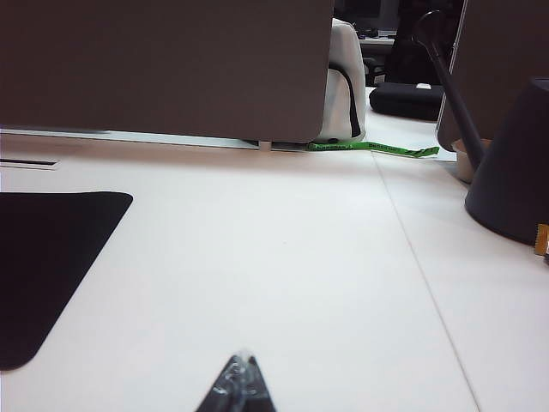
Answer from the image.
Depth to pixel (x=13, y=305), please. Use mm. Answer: 331 mm.
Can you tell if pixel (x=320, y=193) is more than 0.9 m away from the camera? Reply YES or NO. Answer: NO.
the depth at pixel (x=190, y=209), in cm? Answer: 50.3 cm.
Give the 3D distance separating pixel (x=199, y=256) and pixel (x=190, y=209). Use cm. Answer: 10.8 cm.
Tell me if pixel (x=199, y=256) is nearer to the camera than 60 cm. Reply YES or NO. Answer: YES.
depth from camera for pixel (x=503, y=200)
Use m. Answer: 0.469 m.
